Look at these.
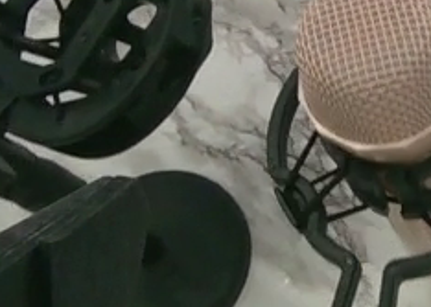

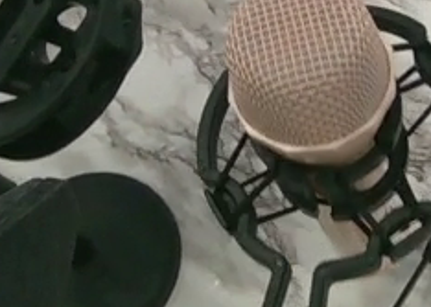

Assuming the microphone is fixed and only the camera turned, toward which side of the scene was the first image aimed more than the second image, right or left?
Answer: Left
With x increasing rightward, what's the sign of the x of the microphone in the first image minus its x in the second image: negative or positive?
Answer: Positive
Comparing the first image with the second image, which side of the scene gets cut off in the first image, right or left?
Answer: Right
